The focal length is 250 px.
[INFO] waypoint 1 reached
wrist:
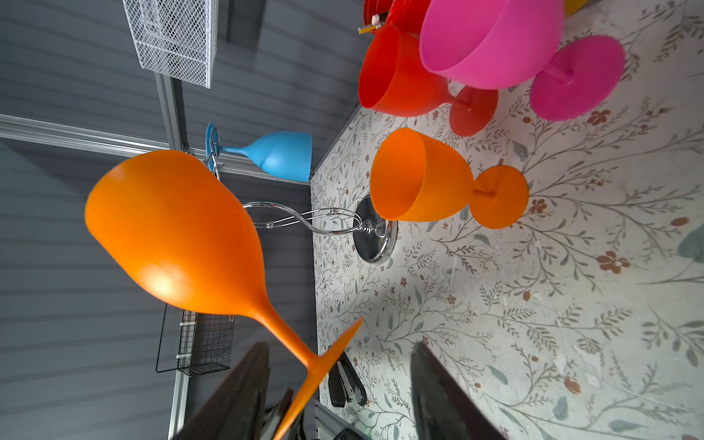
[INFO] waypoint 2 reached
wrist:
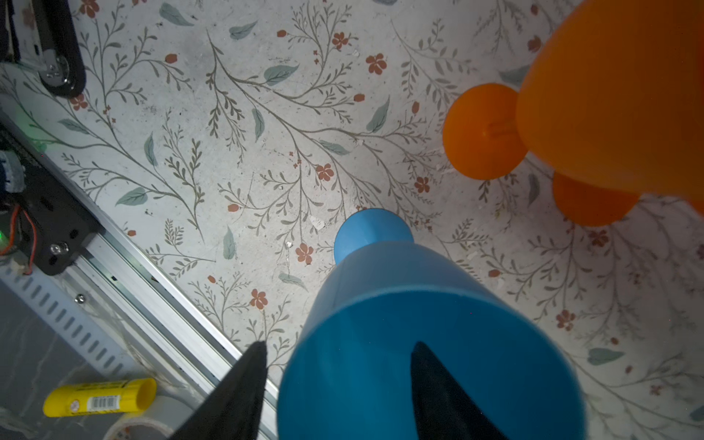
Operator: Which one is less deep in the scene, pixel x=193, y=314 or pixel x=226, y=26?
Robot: Pixel x=226, y=26.
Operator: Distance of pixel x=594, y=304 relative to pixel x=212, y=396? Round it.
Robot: 12 inches.
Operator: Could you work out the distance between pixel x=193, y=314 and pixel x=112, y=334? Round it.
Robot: 4 inches.
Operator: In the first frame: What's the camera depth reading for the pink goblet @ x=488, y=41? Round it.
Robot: 6 inches.
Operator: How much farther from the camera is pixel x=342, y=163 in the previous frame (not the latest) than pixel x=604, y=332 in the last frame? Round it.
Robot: 20 inches.
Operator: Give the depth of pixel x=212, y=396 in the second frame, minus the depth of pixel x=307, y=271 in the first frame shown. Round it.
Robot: -33 inches.
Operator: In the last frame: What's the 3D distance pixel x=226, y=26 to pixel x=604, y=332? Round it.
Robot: 17 inches.
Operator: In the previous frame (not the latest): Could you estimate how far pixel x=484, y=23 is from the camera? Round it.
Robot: 9 inches.
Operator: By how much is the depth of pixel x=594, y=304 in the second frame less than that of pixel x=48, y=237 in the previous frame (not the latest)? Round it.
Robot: 16 inches.
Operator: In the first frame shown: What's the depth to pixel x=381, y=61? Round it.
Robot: 12 inches.
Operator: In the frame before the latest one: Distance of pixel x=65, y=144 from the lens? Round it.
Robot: 27 inches.
